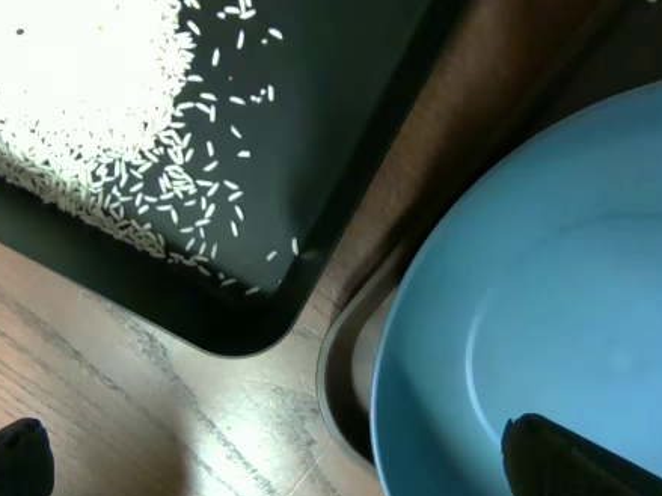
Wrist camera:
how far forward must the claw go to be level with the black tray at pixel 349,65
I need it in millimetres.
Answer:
129 millimetres
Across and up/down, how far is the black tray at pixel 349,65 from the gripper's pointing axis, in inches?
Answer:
1.1 inches right, 2.4 inches up
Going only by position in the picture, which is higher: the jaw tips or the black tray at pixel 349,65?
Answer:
the black tray at pixel 349,65
